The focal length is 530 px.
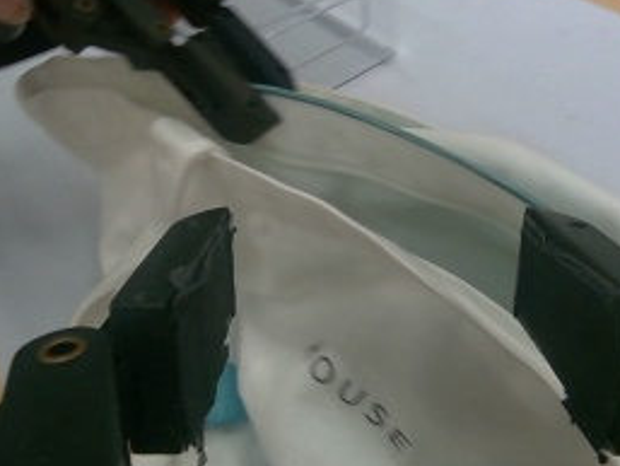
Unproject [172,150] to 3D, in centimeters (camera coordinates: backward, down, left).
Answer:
(-18.3, -2.9, 4.7)

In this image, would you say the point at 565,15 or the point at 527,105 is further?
the point at 565,15

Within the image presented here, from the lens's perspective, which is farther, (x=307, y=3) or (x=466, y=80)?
(x=307, y=3)

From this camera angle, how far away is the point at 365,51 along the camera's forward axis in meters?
0.412

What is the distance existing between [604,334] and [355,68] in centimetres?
35.6

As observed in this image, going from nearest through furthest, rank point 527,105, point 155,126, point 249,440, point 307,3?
1. point 155,126
2. point 249,440
3. point 527,105
4. point 307,3

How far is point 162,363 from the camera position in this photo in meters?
0.070

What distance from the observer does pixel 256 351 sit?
189 mm

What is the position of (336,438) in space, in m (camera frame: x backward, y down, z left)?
(-0.182, 0.071, -0.009)

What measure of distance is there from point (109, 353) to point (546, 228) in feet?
0.239

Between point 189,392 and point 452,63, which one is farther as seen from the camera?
point 452,63

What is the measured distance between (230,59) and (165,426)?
0.145m

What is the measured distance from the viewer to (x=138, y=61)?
17.9cm

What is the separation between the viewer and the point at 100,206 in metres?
0.345

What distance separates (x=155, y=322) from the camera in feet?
0.227

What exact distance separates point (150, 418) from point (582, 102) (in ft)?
1.196

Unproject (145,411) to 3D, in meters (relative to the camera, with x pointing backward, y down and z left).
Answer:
(-0.072, 0.024, 0.022)

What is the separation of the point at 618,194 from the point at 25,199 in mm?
378

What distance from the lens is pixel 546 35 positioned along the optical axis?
1.313 feet

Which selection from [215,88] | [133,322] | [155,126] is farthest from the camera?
[155,126]

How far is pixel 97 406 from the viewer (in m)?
0.058

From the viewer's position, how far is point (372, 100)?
0.376 metres
